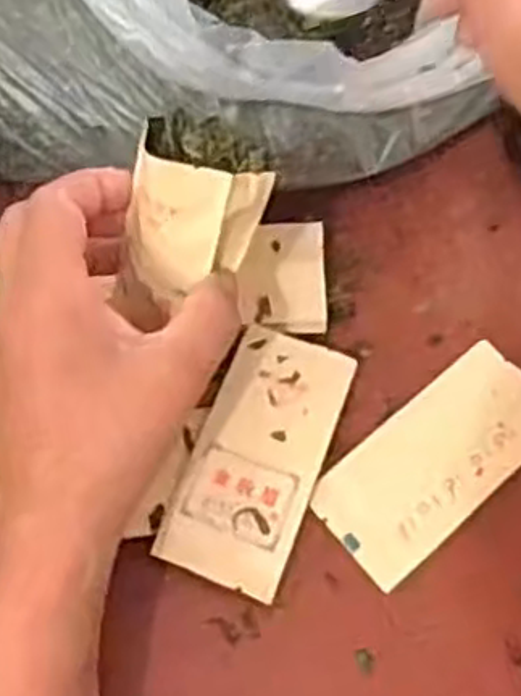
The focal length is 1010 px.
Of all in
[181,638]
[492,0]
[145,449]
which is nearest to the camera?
[492,0]

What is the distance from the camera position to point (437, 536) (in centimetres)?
42.4

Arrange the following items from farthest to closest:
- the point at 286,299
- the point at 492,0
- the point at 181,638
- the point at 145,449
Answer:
the point at 286,299, the point at 181,638, the point at 145,449, the point at 492,0

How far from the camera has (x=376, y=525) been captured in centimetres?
42.5

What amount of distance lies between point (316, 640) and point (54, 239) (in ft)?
0.619

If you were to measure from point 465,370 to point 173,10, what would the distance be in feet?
0.652

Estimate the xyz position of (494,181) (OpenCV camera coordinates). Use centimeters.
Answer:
(12.0, -8.6, 51.5)

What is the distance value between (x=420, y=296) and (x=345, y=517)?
0.399ft

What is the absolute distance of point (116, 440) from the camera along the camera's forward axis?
0.334 m

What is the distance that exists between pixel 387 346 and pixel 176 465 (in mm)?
116

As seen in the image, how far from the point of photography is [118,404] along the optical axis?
335mm

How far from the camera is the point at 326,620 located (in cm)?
41.1

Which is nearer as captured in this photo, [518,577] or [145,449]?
[145,449]

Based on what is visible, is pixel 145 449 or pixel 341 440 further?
pixel 341 440

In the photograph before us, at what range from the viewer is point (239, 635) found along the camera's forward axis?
0.407 m

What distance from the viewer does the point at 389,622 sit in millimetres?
413

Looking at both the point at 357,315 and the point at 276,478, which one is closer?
the point at 276,478

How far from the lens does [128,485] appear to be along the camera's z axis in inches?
13.26

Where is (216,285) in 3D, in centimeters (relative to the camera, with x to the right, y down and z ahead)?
(-1.6, -2.3, 37.2)

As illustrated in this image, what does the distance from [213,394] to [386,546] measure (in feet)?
0.313

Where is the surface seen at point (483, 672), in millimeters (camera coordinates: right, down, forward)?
(87, 127, 408)

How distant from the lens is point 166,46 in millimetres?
402

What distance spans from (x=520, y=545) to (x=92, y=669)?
0.608 ft
